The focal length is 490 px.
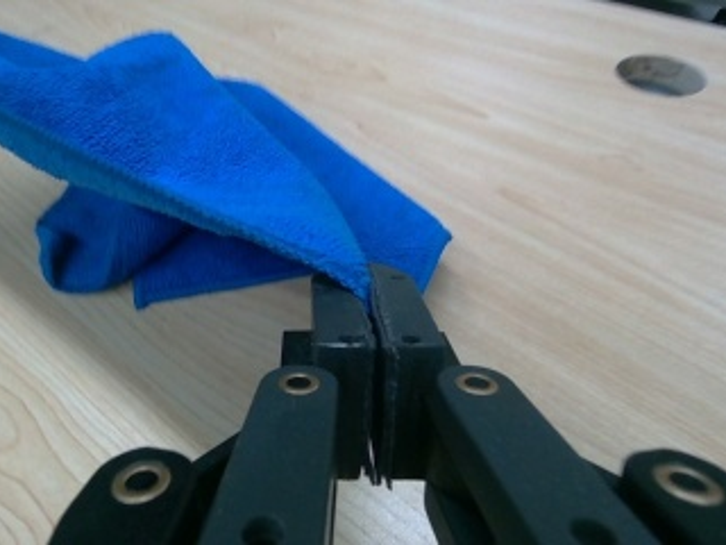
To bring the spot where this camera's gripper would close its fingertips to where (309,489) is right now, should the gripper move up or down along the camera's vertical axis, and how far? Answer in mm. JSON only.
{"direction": "down", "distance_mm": 16}

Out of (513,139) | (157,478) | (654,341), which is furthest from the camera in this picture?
(513,139)

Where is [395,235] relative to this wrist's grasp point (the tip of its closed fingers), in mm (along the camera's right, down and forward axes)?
(16, -23, 105)

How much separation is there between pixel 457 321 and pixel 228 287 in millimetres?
98

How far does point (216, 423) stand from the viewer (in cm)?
17.3

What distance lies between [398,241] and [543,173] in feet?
0.324

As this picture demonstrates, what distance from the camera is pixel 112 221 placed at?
0.730 feet

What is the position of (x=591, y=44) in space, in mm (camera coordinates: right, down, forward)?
(154, -155, 350)

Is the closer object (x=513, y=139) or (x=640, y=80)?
(x=513, y=139)

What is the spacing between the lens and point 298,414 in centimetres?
6.3

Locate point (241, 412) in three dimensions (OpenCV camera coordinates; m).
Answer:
(-0.044, 0.051, 0.176)

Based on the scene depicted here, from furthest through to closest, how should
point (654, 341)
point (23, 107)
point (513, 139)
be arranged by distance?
point (513, 139)
point (654, 341)
point (23, 107)

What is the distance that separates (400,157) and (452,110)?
55mm

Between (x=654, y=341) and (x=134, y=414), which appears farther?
(x=654, y=341)

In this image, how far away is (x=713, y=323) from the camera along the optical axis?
0.679 ft

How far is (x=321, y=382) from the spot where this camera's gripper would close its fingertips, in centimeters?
4.4

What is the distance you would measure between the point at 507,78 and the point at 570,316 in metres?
0.183

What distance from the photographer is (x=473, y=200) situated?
25.0cm

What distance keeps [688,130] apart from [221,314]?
0.886ft

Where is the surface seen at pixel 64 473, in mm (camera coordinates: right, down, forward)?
(-102, 69, 159)

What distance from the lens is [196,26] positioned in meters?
0.373

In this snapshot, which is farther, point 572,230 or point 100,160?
point 572,230

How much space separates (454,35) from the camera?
360mm

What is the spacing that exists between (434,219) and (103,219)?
0.156m

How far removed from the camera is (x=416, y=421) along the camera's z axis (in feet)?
0.258

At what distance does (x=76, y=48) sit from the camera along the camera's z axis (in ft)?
1.152

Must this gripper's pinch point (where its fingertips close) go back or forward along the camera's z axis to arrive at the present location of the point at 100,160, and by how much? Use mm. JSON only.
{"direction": "forward", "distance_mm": 38}
